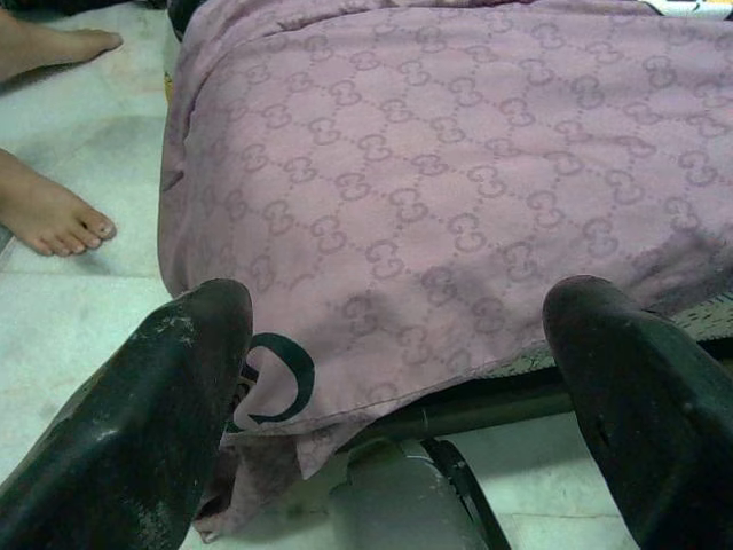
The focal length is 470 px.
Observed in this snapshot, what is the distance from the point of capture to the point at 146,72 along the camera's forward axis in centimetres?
85.5

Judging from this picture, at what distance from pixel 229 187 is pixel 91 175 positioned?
684 millimetres

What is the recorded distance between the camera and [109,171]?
2.495 ft

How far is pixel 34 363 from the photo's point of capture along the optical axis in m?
0.607

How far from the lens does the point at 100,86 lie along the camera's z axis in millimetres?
837

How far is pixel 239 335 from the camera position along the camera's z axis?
0.092m

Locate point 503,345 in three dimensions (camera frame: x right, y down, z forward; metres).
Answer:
(0.053, 0.028, 0.187)

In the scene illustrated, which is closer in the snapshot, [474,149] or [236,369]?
[236,369]

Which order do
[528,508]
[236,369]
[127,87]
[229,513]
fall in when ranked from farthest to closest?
[127,87]
[528,508]
[229,513]
[236,369]

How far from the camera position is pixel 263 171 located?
0.202m

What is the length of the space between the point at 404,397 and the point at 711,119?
0.177m

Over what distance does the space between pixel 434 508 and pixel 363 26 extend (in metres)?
0.230

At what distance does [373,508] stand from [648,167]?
0.196 m

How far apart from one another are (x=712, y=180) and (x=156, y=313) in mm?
213

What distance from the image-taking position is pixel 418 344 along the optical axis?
184 mm

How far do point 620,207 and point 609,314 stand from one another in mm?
130

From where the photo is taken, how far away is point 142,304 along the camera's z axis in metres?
0.658

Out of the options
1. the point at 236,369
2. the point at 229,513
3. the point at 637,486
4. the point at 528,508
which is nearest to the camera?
the point at 637,486

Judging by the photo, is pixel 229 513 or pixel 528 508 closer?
pixel 229 513

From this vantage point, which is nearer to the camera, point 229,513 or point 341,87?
point 341,87

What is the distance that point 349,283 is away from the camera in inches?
7.15

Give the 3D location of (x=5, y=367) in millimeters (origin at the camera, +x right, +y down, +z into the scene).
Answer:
(-475, 119, 603)

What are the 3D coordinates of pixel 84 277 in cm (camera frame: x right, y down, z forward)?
(-41.6, 0.4, 67.3)
